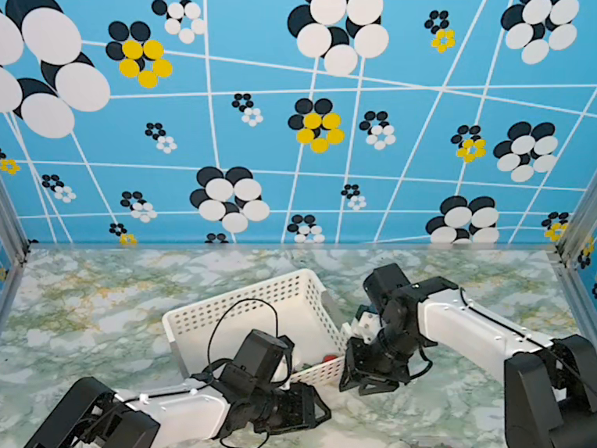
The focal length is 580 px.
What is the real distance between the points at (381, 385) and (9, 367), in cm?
66.4
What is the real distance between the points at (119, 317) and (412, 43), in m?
0.715
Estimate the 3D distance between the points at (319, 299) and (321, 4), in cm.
49.1
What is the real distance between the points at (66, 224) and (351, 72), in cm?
65.9
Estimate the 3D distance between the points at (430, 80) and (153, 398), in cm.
72.8
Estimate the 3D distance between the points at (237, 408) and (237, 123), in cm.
55.2
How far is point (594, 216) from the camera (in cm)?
115.7
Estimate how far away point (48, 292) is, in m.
1.161
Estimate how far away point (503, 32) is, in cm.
91.6
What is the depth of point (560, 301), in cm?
114.2
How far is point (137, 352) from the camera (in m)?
1.059
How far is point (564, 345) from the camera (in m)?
0.582
